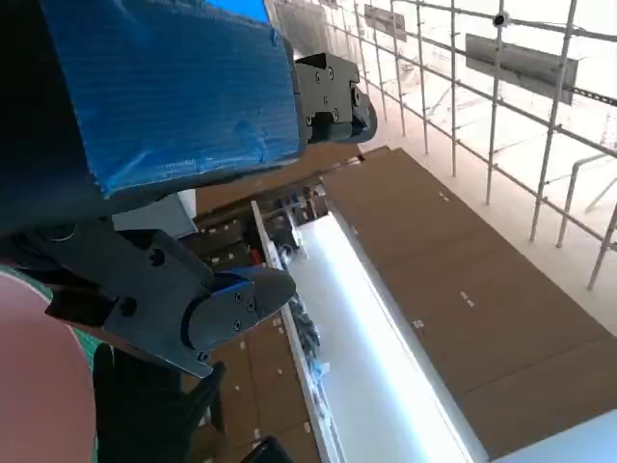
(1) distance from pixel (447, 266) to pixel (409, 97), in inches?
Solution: I get 92.5 in.
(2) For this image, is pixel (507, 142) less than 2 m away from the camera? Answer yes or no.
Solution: No.
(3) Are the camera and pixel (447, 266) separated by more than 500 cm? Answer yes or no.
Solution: No.
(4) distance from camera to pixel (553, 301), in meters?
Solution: I'd estimate 2.069 m.
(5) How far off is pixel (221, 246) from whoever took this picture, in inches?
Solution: I'd say 122.3 in.
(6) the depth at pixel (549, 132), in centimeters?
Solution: Looks like 262.5 cm.
